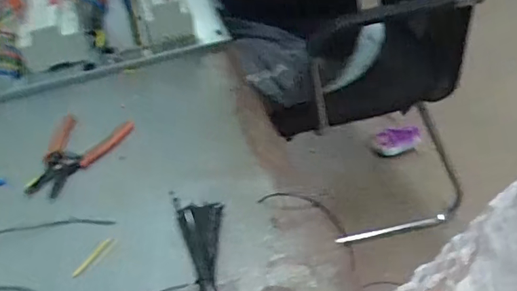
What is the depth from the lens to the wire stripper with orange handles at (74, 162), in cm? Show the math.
Edge pixels: (49, 197), (134, 124)
Real span parallel to the image plane ≈ 15.0 cm
Span in pixels = sqrt((134 - 49)^2 + (197 - 124)^2) = 112 px
Focal length ≈ 480 px
Depth = focal length * real span / span in pixels = 480 * 15.0 / 112 = 64.3 cm
